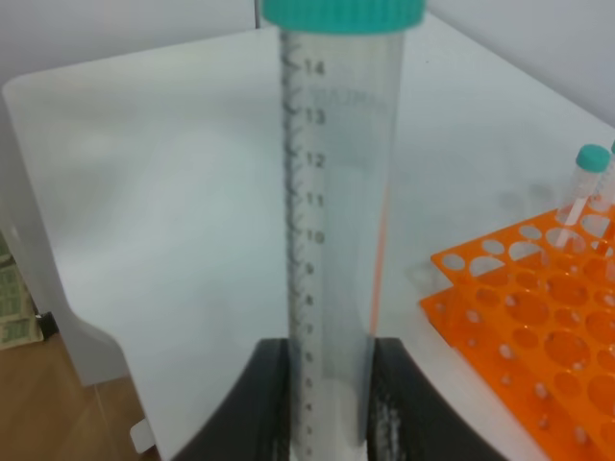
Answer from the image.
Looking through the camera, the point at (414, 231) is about 20 inches away.
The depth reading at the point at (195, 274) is 18 inches.
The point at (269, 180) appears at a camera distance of 22 inches.
